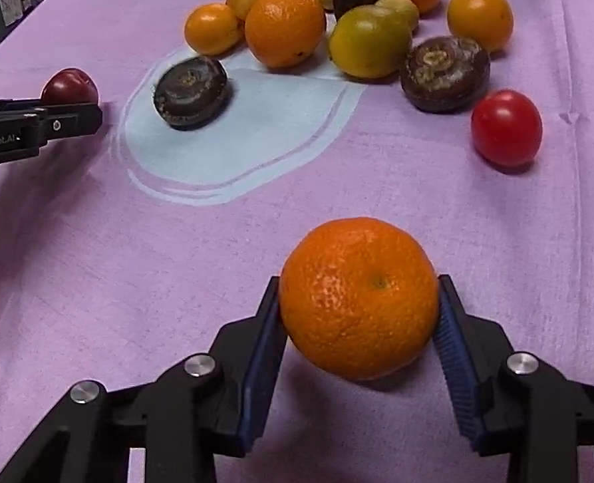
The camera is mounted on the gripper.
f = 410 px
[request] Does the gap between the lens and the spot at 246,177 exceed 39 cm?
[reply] no
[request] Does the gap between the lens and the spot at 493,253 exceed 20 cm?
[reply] no
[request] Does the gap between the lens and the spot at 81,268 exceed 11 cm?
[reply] yes
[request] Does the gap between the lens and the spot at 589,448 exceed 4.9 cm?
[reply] yes
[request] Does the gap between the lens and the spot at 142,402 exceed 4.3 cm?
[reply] yes
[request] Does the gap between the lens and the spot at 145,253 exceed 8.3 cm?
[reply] yes
